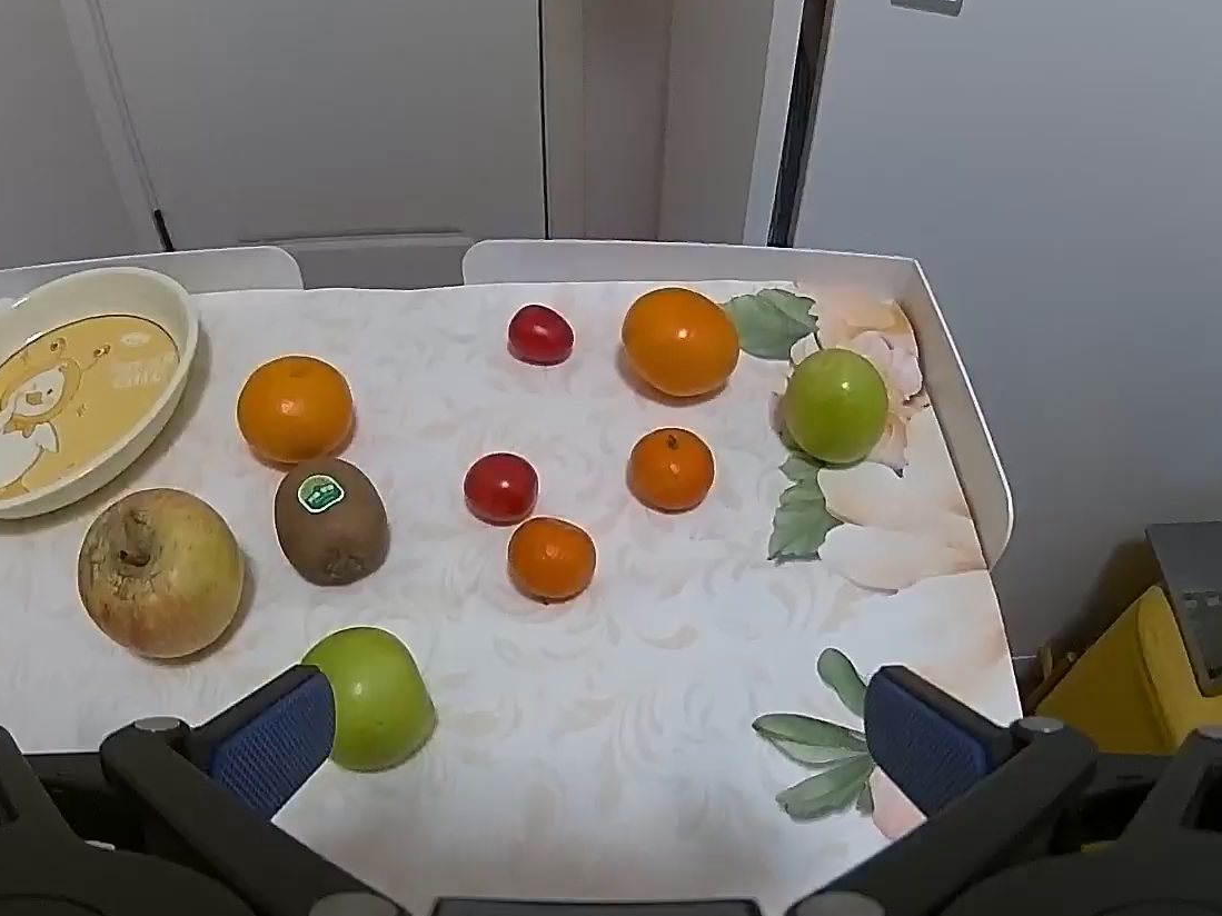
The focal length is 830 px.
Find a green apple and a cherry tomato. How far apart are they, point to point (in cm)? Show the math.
Green apple: pixel (381, 695), depth: about 27.8 cm
Cherry tomato: pixel (499, 484), depth: about 36.6 cm
Gap across the image: about 8.1 cm
Depth gap = 36.6 - 27.8 = 8.8 cm
Straight-line distance = sqrt(gap across the image^2 + depth gap^2) = sqrt(8.1^2 + 8.8^2) = 12.0 cm
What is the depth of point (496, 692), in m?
0.325
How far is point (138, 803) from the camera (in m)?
0.073
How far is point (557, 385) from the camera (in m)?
0.437
